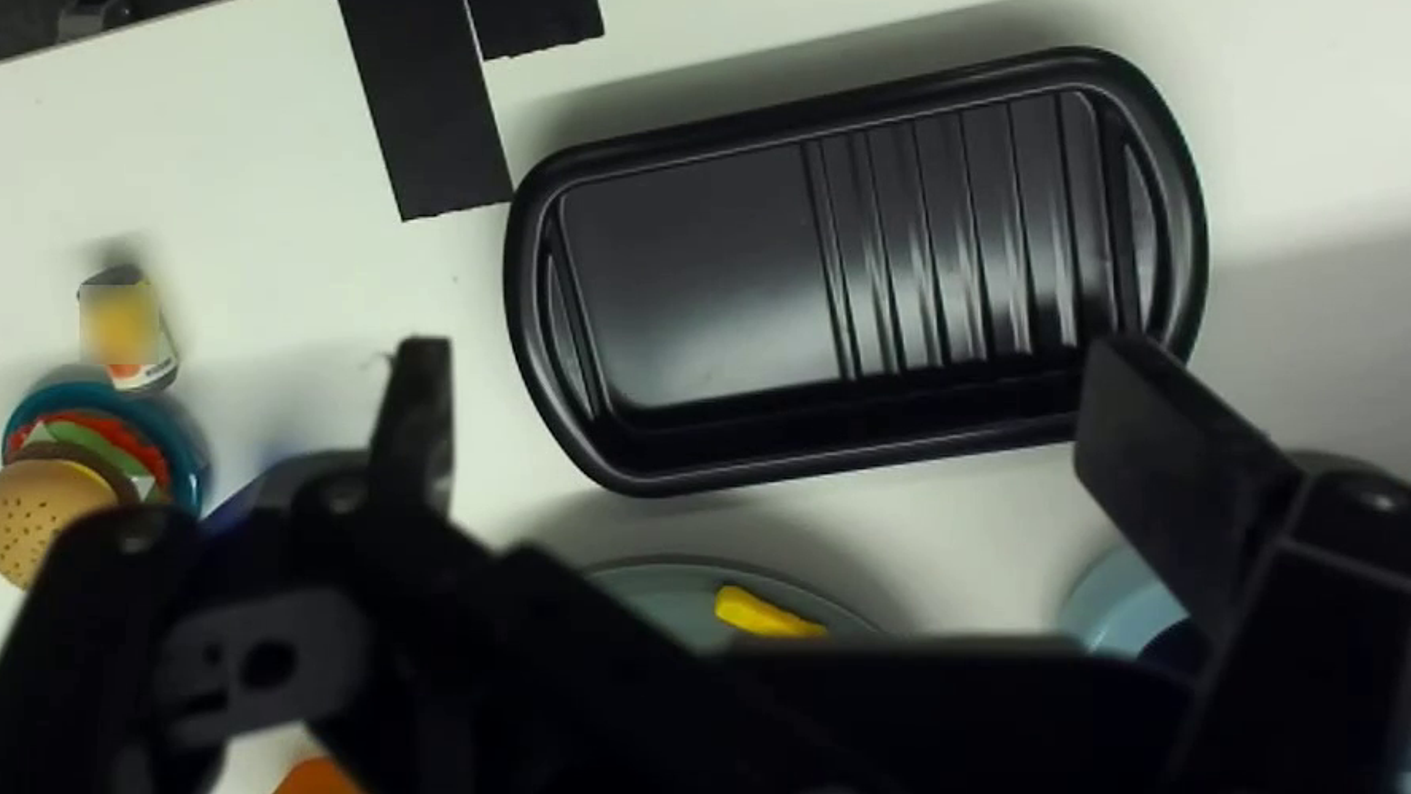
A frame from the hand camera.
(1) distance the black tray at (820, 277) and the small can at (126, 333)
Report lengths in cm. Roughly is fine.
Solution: 30 centimetres
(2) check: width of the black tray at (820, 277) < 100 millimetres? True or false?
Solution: false
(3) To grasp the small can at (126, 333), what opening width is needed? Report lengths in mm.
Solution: 34 millimetres
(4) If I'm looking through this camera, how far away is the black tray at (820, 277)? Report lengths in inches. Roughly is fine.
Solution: 19 inches
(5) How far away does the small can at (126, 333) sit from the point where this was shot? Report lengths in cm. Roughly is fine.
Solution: 51 centimetres
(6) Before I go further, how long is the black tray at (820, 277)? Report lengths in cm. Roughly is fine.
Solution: 26 centimetres
